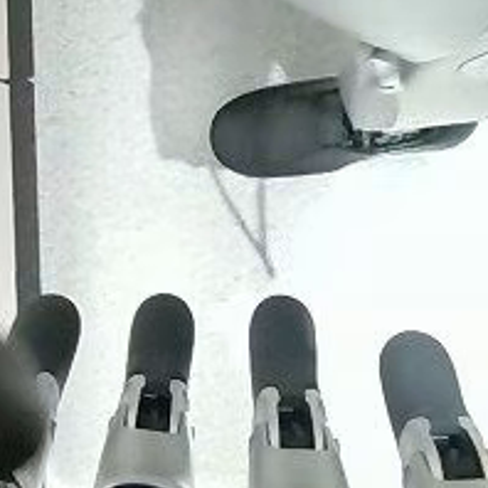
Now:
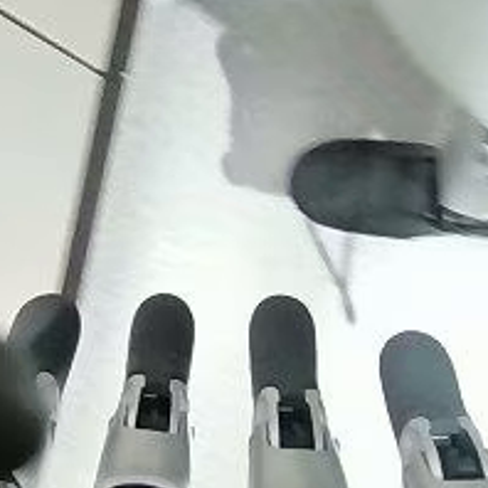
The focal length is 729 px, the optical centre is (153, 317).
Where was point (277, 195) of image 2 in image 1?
[201, 159]
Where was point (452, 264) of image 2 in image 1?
[381, 188]
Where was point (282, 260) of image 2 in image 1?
[220, 221]
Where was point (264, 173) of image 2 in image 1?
[185, 141]
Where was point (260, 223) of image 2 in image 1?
[192, 190]
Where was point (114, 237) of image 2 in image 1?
[62, 234]
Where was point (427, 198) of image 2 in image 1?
[341, 126]
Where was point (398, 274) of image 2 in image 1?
[332, 211]
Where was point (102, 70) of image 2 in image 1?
[12, 79]
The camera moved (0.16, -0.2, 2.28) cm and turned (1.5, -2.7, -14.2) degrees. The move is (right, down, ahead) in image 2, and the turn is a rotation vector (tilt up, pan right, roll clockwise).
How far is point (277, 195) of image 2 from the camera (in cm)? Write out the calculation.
Match in image 1: (201, 159)
Lens distortion: small
With the camera's turn undone = (201, 159) rotated by (-1.5, 2.7, 14.2) degrees = (270, 199)
Parallax in x = 270 - 277 = -7 px, too small to triangulate
Estimated depth ~ 56.4 cm
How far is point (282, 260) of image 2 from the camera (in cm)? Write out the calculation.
Match in image 1: (220, 221)
Lens distortion: small
With the camera's turn undone = (220, 221) rotated by (-1.5, 2.7, 14.2) degrees = (274, 263)
Parallax in x = 274 - 282 = -8 px, too small to triangulate
Estimated depth ~ 56.5 cm
